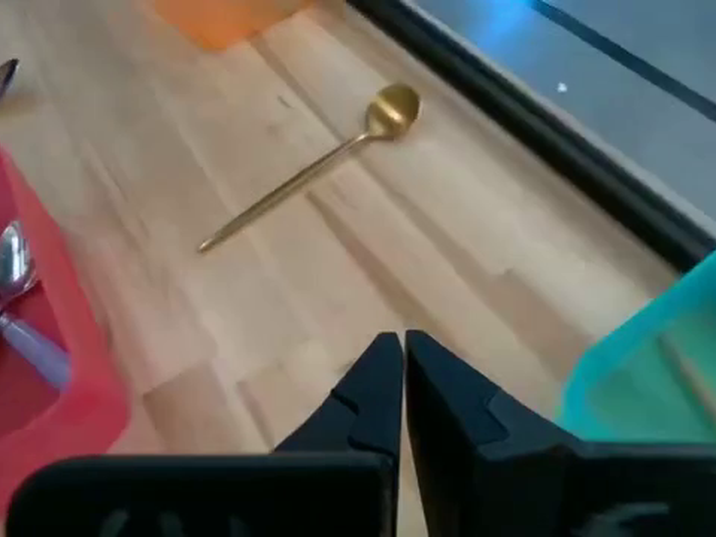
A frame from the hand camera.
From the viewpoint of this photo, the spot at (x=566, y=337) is 25.0 cm away.
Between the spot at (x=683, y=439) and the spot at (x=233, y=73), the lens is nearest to the spot at (x=683, y=439).
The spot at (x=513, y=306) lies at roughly 26.1 cm from the camera.
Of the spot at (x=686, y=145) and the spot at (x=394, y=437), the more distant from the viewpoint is the spot at (x=686, y=145).
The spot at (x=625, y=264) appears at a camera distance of 27.0 cm.
